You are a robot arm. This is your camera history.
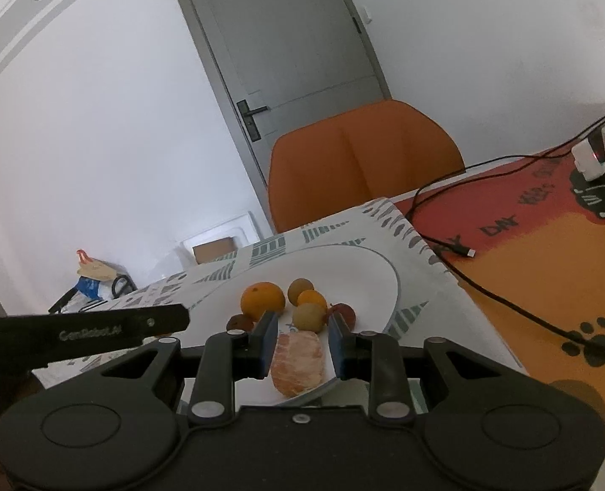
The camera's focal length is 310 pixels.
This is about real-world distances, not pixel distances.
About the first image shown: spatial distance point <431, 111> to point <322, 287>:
1.23 m
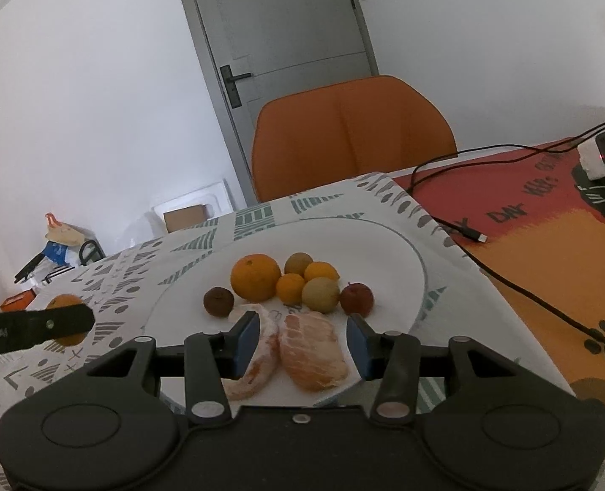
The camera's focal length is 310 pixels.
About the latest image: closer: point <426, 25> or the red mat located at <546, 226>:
The red mat located at <546, 226>
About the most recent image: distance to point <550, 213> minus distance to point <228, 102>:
-1.23 m
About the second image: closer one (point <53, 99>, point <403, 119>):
Point <403, 119>
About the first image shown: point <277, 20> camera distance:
1.41 m
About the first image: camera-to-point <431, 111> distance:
1.21 m
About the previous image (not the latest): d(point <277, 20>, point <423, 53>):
0.87 m
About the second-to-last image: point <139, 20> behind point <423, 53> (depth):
0.30 m
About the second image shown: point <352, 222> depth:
0.28 m
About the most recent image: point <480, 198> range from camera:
0.34 m
